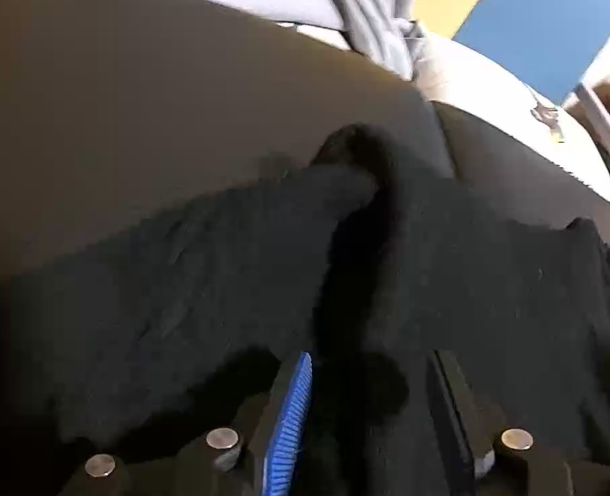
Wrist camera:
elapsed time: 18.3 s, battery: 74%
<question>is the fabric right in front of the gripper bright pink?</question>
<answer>no, it's black</answer>
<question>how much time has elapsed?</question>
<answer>18.3 seconds have elapsed.</answer>
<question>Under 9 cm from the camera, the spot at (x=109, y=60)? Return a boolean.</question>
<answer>false</answer>
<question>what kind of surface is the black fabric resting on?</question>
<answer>a dark, plain surface</answer>
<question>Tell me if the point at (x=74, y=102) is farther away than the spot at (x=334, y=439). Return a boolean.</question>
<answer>true</answer>
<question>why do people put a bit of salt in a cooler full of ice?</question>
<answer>salt lowers the freezing point of water, so the icy slush gets colder and chills drinks faster.</answer>
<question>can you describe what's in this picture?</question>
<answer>a gripper with a blue ridged pad is over a rumpled piece of black fabric lying on a dark surface, with some pale items in the background.</answer>
